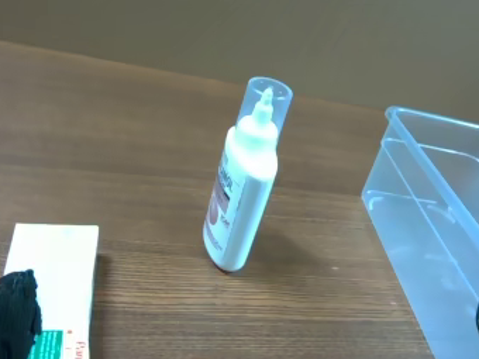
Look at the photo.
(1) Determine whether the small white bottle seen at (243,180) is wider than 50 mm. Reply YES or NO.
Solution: NO
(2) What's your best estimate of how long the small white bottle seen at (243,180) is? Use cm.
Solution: Around 14.1 cm, longest side.
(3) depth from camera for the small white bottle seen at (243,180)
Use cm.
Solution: I'd say 28.9 cm.
